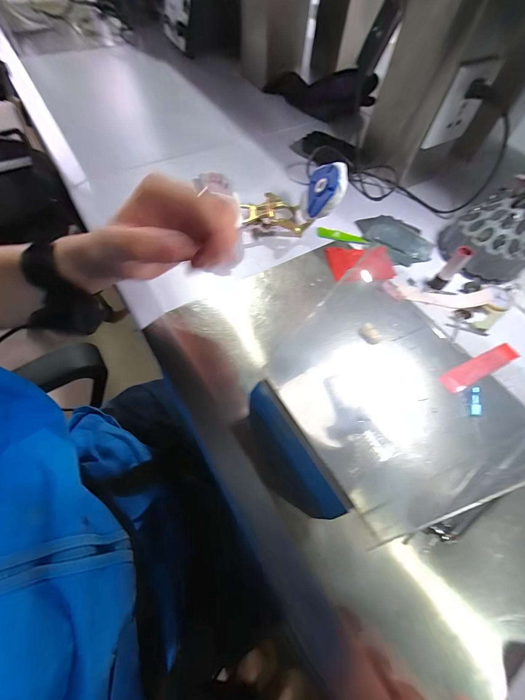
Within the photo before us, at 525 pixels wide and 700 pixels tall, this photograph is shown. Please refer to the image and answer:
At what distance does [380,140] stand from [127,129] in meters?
0.670

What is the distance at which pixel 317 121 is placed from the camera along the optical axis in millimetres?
545

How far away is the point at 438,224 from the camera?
439 millimetres

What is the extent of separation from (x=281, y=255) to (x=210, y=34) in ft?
1.805

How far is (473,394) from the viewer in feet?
0.942

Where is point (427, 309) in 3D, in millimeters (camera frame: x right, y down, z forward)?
(203, -50, 352)

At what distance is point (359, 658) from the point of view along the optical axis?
222 millimetres

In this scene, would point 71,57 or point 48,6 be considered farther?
point 48,6

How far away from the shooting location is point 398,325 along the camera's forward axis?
0.333 metres

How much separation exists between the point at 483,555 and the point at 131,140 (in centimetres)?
107.3

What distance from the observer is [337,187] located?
343mm

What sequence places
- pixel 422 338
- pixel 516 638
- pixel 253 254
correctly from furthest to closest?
pixel 253 254, pixel 422 338, pixel 516 638

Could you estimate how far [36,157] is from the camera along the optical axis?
0.455 m

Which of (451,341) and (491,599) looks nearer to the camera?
(491,599)

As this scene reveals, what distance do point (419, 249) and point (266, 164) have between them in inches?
14.31

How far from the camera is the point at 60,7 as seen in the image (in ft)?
2.358

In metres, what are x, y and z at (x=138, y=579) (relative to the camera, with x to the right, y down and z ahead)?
(-0.134, 0.248, 0.311)

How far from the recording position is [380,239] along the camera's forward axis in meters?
0.394

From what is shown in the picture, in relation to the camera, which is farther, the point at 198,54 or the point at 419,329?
the point at 198,54

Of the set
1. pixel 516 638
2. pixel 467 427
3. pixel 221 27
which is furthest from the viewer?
pixel 221 27

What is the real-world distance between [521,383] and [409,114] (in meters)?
0.422

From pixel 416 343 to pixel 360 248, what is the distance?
0.152 metres

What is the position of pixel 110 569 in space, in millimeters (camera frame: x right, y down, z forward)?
(-130, 188, 246)
